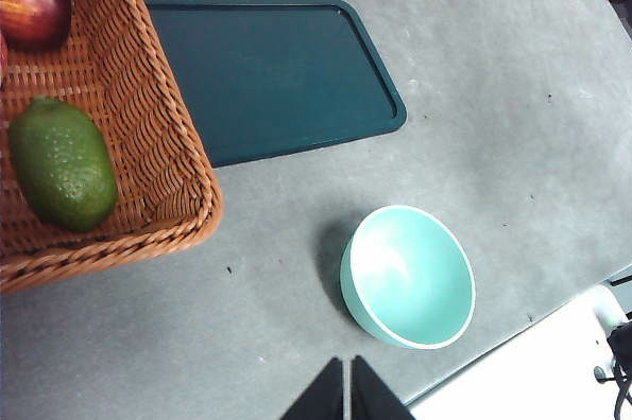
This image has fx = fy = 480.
Measuring the gap starting at the dark green avocado and ending at the gripper, which direction would the ruler point, from the camera's view, right or left? Right.
Which way should the gripper move sideways to bump into the dark green avocado, right or left, from the camera's view? Left.
